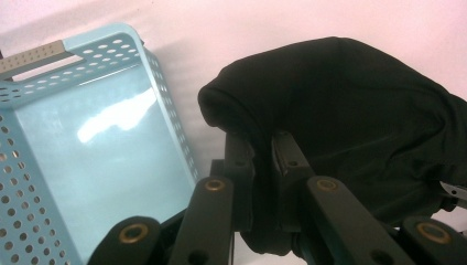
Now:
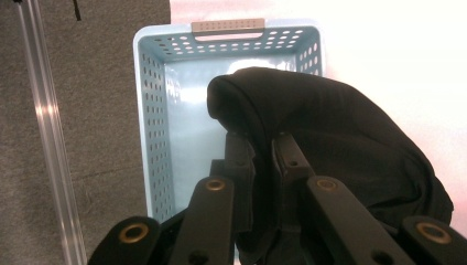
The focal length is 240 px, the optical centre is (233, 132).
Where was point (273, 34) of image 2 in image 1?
[91, 52]
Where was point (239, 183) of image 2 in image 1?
on the gripper
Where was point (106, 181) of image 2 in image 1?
hidden
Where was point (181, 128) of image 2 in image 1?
[59, 175]
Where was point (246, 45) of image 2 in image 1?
[83, 69]
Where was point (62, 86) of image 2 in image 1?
hidden
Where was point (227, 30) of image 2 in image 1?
[23, 66]
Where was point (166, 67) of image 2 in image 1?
[18, 115]
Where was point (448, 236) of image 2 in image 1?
on the gripper
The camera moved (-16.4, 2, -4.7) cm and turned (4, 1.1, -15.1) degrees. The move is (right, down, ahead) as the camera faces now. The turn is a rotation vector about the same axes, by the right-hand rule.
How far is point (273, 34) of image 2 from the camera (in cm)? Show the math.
In image 1: (91, 52)
Lens distortion: small
With the camera's turn undone = (91, 52) rotated by (-4, -1.1, 15.1) degrees = (112, 35)
Disparity in x = 112 - 273 = -161 px
Pixels from centre = 112 - 233 = -121 px
Depth = (focal length × move right - pixels from centre × move ahead) / disparity = (240 × (-16.4) - (-121) × (-4.7)) / (-161) = (-3936 - 568.7) / (-161) = -4504.7 / (-161) = 28.0 cm
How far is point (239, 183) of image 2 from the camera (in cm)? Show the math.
In image 1: it moves with the camera, so can't triangulate
Depth ≈ 8.0 cm
